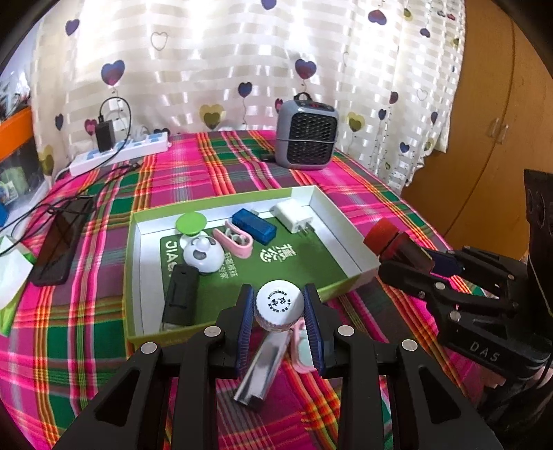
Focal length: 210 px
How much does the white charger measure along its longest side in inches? 1.8 inches, roughly.
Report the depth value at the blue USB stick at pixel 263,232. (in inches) That's 9.2 inches.
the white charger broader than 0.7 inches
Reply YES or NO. YES
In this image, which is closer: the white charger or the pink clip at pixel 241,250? The pink clip, I think.
